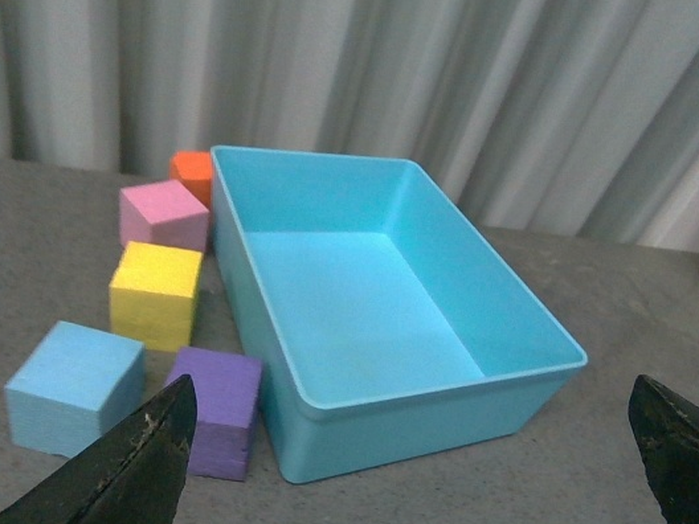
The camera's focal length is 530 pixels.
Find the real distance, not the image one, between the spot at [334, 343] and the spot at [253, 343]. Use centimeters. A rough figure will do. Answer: 10 centimeters
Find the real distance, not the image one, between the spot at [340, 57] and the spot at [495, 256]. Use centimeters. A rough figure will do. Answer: 29 centimeters
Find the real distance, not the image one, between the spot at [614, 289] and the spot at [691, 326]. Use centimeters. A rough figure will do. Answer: 11 centimeters
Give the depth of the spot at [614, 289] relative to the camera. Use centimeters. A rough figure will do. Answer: 72 centimeters
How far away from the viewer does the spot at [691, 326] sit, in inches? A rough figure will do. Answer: 27 inches
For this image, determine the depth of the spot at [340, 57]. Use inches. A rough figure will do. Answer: 23 inches
